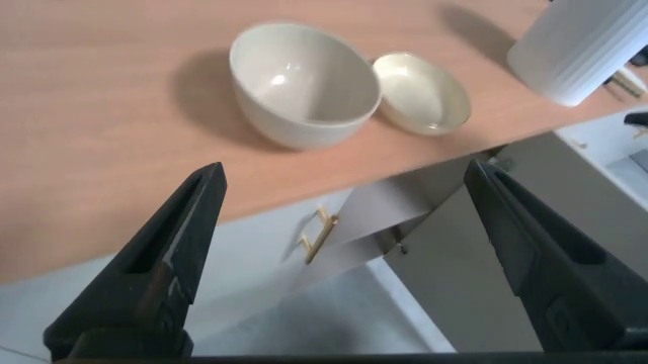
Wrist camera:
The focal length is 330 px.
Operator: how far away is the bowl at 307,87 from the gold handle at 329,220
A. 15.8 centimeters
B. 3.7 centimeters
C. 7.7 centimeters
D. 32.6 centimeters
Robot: A.
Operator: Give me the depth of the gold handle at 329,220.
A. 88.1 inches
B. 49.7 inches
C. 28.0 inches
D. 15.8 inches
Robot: D.
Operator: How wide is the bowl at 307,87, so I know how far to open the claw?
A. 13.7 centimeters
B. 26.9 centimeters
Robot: A.
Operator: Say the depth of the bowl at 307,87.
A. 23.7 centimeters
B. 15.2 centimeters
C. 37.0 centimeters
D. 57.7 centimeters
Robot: C.
